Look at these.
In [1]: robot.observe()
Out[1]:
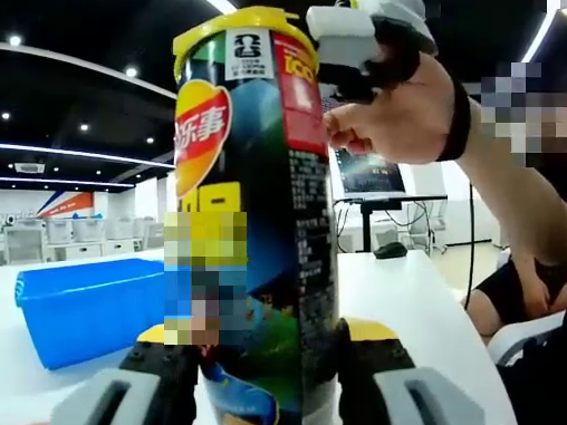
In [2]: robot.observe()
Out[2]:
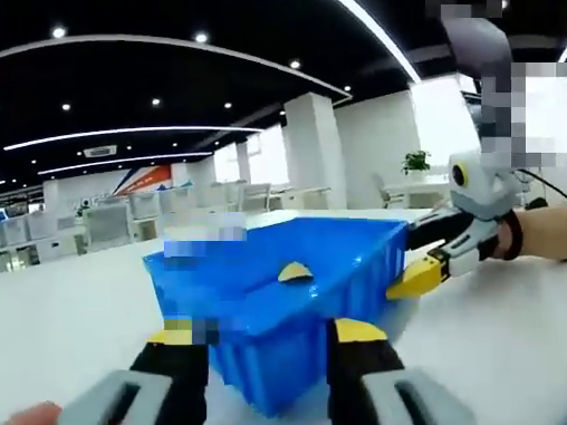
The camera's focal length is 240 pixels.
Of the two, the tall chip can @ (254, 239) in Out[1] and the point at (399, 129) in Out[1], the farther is the point at (399, 129) in Out[1].
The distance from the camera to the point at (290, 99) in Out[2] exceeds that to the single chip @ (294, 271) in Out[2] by 173.5 inches.
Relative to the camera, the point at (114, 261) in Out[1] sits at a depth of 12.2 inches.
